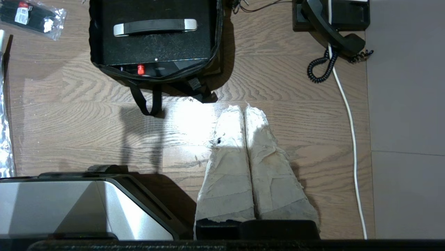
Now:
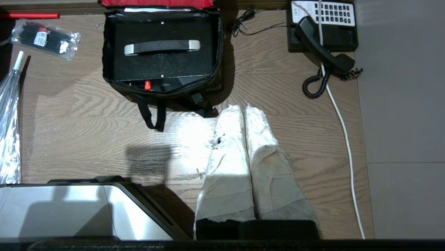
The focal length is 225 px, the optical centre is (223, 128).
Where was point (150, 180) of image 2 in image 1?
[148, 167]
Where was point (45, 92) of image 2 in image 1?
[32, 76]
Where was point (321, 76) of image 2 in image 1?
[328, 58]
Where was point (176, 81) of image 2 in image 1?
[171, 65]
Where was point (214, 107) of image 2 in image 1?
[213, 92]
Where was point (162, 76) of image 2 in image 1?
[156, 59]
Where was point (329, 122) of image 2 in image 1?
[334, 108]
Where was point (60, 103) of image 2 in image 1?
[49, 87]
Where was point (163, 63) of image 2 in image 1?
[157, 45]
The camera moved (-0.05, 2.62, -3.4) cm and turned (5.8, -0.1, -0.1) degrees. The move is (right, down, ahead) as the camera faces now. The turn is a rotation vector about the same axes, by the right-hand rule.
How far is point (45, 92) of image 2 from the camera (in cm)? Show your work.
Same point in image 1: (32, 76)
Lens distortion: small
Without the rotation = (32, 76) rotated by (-5.8, 0.1, 0.1) degrees = (36, 99)
Disparity in x = 36 − 45 = -9 px, too small to triangulate
Estimated depth ≈ 73.9 cm
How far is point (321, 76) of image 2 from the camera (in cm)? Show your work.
Same point in image 1: (328, 58)
Lens distortion: small
Without the rotation = (328, 58) rotated by (-5.8, 0.1, 0.1) degrees = (326, 82)
Disparity in y = 82 − 76 = 6 px, too small to triangulate
Estimated depth ≈ 71.4 cm
